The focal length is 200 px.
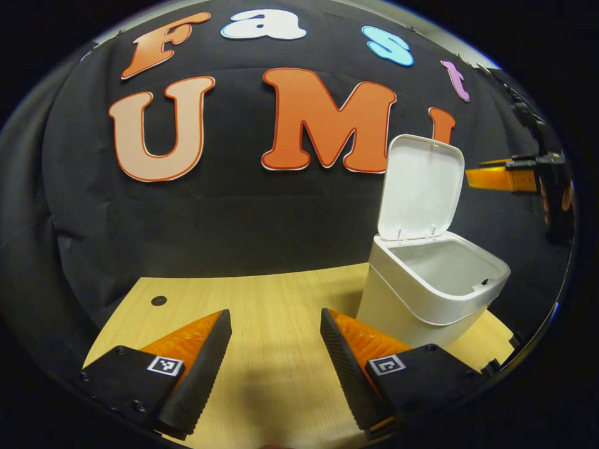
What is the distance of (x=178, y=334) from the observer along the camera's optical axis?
8.7cm

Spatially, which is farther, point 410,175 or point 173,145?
point 173,145

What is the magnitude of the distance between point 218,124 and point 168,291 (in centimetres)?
53.6

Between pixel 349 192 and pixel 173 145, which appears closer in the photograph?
pixel 173 145

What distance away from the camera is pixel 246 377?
266 millimetres

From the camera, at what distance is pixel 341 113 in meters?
0.406

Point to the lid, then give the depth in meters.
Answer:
(420, 187), 0.291 meters

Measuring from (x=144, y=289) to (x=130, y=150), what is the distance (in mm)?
468

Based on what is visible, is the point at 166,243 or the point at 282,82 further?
the point at 166,243

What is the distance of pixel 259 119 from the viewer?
1.225 feet

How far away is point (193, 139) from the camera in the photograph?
350mm

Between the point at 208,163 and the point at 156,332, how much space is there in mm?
480

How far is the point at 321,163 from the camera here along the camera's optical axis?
461 millimetres

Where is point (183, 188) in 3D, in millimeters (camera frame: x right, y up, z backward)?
(-263, 98, -399)

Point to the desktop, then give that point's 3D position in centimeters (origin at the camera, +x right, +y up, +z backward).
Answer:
(262, 299), at (-9.5, -23.0, -50.3)

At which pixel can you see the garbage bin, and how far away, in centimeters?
(433, 293), 16.0 centimeters

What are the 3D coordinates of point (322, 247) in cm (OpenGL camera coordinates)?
(7.1, -7.8, -59.0)

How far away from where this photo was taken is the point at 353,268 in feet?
2.141

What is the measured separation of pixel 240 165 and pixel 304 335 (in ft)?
1.514

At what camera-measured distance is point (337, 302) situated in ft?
1.650
